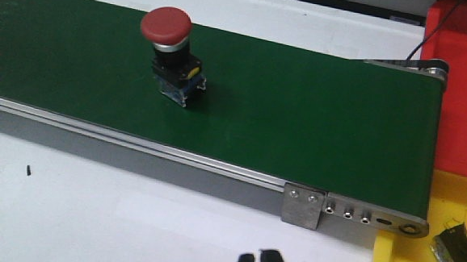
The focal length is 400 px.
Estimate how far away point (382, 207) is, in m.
0.303
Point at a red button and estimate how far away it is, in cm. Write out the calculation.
Position in the image: (166, 25)
Edges: (140, 26), (191, 26)
Size in pixels = 191 - 140 = 51 px
Physical size ≈ 3.7 cm
Distance from the camera = focal length × physical size / size in pixels = 400 × 3.7 / 51 = 29.0 cm
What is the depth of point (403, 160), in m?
0.324
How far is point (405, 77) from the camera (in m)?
0.369
